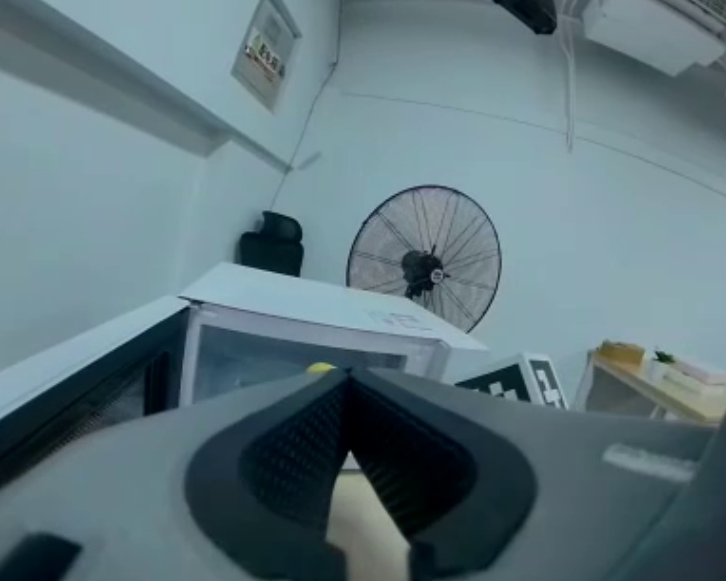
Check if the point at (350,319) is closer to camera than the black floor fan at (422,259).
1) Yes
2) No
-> 1
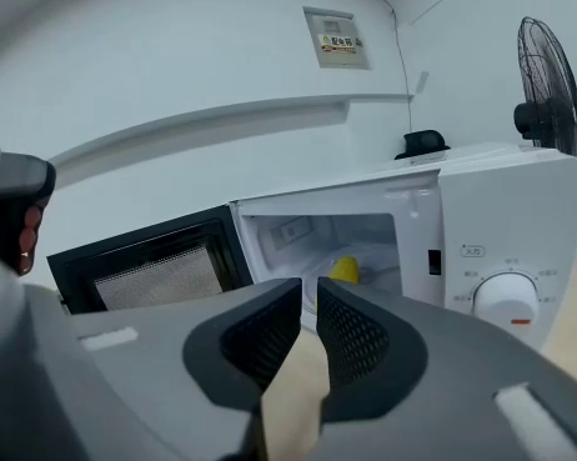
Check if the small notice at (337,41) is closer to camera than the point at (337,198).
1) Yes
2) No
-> 2
